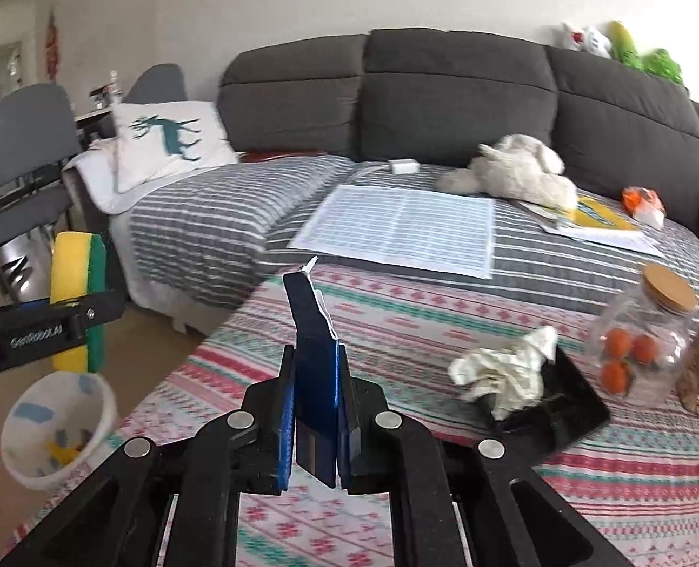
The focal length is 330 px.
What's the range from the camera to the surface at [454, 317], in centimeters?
38.8 cm

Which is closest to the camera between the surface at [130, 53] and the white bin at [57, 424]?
the white bin at [57, 424]

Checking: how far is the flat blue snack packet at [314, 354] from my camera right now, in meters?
0.097 m

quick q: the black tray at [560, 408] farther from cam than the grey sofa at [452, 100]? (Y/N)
N

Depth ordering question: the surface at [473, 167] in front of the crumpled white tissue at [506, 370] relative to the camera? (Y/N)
N

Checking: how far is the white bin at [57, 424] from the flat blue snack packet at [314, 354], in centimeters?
49.4 cm

